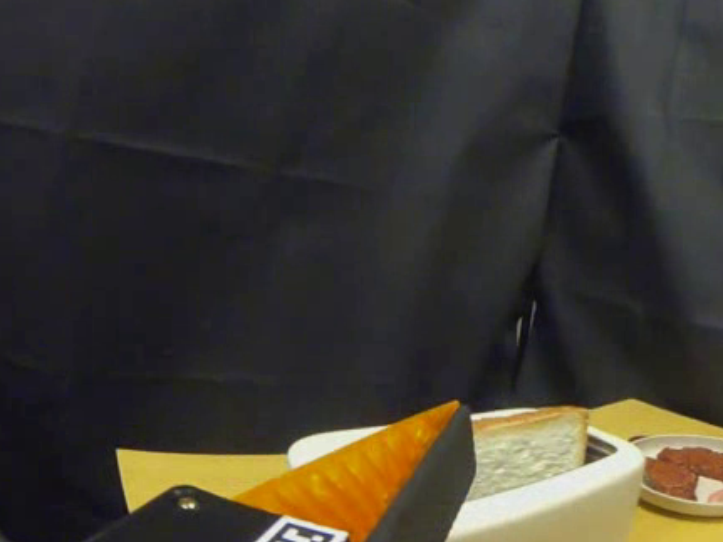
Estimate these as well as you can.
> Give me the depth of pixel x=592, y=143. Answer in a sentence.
It's about 943 mm away.
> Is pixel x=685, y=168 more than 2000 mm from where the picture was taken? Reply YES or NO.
NO
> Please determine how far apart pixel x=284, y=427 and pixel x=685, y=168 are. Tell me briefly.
Somewhere around 841 mm.
